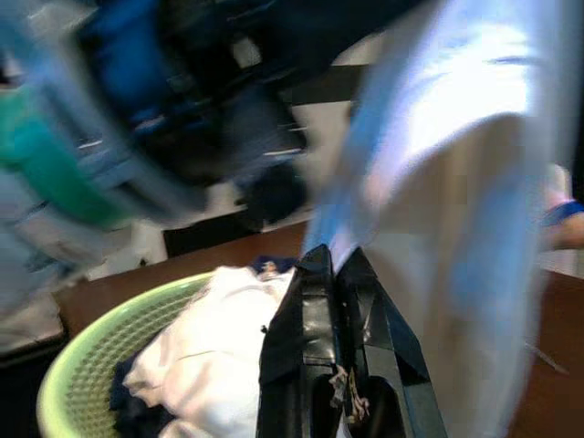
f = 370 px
how about the point at (114, 313), is it farther than 990 mm from the camera
(A) No
(B) Yes
A
Work out whether the point at (226, 419) or the point at (322, 256) is the more distant one.
(A) the point at (226, 419)
(B) the point at (322, 256)
A
Is the point at (199, 385) farther from the camera than the point at (320, 247)?
(A) No
(B) Yes
B
Which is further off, the point at (227, 304) or the point at (352, 245)?
(A) the point at (227, 304)
(B) the point at (352, 245)
A
